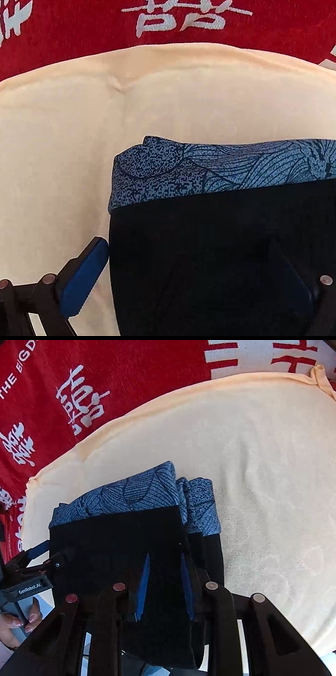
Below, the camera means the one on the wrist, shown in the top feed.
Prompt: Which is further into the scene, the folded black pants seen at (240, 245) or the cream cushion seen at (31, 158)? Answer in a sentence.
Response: Comparing the cream cushion seen at (31, 158) and the folded black pants seen at (240, 245), the more distant object is the cream cushion.

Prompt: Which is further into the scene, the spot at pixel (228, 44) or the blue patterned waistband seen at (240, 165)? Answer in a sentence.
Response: Comparing the blue patterned waistband seen at (240, 165) and the spot at pixel (228, 44), the more distant object is the spot at pixel (228, 44).

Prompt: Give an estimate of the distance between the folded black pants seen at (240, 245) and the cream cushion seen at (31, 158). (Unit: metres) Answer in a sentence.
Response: Going straight from the folded black pants seen at (240, 245) to the cream cushion seen at (31, 158) covers 0.25 metres.

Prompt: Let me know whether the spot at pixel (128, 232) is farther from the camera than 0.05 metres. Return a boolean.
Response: true

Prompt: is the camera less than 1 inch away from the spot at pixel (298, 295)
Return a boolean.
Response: false

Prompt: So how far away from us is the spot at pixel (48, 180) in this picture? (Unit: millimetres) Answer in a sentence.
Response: The estimated depth of the spot at pixel (48, 180) from the camera is 190 millimetres.

